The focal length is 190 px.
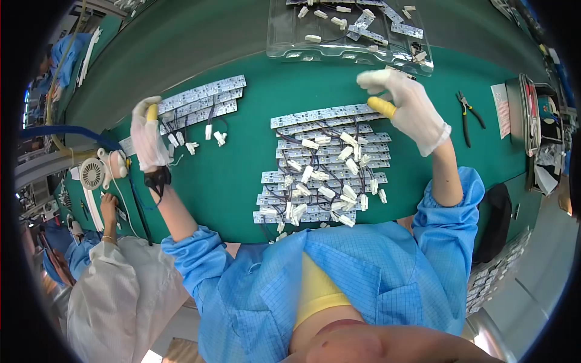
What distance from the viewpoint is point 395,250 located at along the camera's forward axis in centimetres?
22.7

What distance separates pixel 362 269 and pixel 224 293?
0.692 feet

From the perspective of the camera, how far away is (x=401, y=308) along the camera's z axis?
5.43 inches

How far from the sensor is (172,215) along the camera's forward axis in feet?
0.917

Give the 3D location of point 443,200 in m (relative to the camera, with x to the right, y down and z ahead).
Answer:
(0.259, 0.044, 0.261)

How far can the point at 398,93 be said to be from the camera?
19.2 centimetres

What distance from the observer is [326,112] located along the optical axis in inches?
11.41

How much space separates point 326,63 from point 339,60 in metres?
0.025

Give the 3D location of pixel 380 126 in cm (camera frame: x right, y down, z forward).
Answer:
(14.1, -8.8, 29.7)

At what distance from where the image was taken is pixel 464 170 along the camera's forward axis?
290 millimetres

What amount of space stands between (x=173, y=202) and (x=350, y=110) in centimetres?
35.0

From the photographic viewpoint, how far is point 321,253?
0.742 feet

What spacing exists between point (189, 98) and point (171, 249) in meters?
0.286

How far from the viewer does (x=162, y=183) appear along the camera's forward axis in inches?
9.49

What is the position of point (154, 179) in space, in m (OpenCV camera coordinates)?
(-0.228, 0.005, 0.227)

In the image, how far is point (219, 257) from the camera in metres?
0.298
